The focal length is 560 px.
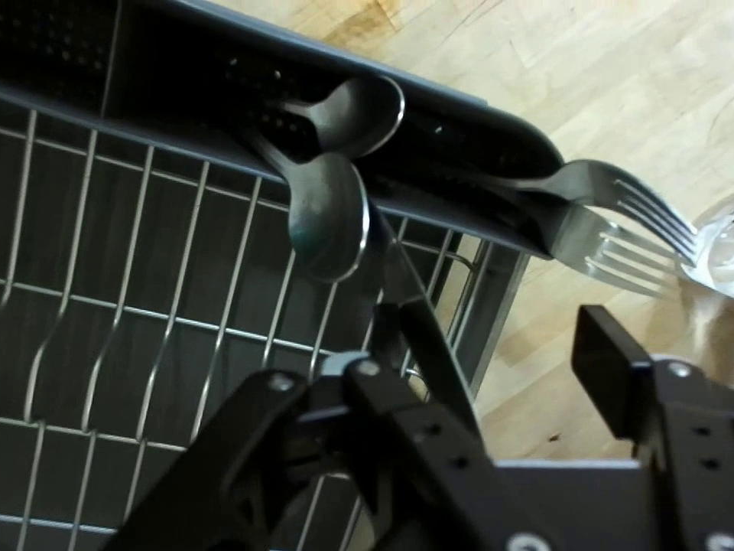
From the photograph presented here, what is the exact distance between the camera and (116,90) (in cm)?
22.3

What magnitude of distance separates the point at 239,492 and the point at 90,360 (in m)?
0.302

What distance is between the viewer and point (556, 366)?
45.1cm

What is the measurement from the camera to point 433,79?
374mm

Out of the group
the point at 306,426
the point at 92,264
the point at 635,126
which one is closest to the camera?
the point at 306,426

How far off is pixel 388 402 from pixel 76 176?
0.931 ft

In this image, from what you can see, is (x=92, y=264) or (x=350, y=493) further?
(x=350, y=493)

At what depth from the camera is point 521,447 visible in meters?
0.470

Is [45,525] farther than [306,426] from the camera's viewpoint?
Yes

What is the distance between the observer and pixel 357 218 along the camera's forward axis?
174 mm

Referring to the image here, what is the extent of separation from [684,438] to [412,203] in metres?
0.180

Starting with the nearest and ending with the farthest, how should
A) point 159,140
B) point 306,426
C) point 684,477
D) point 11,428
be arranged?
point 684,477, point 306,426, point 159,140, point 11,428

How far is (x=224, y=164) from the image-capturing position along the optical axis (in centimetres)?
22.4

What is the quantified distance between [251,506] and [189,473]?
11 millimetres

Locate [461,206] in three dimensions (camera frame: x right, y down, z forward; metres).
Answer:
(0.047, -0.034, 0.276)

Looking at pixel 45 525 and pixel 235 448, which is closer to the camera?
pixel 235 448

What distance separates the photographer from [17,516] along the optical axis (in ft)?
1.237

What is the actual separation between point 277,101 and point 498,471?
0.201m

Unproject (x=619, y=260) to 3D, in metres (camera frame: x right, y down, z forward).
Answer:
(0.108, -0.006, 0.237)

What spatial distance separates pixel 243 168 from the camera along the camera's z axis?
22.4cm

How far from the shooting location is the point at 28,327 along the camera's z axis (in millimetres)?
341

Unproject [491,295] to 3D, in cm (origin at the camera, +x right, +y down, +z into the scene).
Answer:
(7.0, 1.1, 31.4)

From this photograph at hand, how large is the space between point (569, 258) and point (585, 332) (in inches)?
3.95
